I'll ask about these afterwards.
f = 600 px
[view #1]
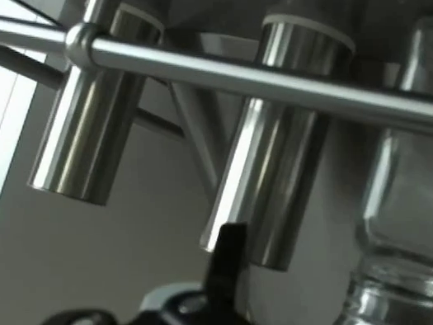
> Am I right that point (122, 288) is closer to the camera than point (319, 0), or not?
No.
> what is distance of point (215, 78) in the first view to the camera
16.9 centimeters.
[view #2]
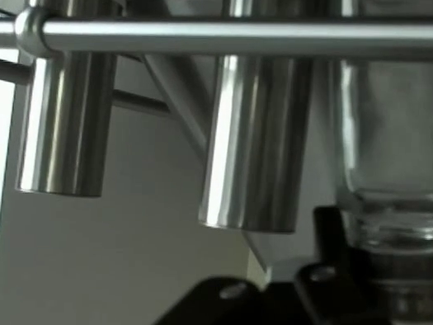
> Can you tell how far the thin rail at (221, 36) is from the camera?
14.9 centimeters.
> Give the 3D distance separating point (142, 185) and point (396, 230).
36.4 centimeters.
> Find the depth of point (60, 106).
23.5 centimeters.
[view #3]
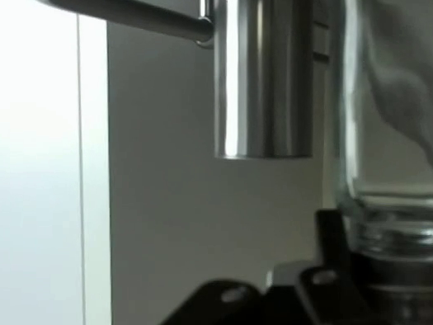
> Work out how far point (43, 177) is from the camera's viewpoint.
36.0 centimeters.
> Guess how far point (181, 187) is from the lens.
38.7 centimeters.
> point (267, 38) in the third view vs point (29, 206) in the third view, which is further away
Point (29, 206) in the third view.
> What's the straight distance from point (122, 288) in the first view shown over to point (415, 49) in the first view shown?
40.0 centimeters.
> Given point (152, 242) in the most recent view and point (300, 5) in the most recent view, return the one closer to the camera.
Point (300, 5) in the most recent view.
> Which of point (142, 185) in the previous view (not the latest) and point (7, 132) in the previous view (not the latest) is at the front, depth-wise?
Point (7, 132) in the previous view (not the latest).
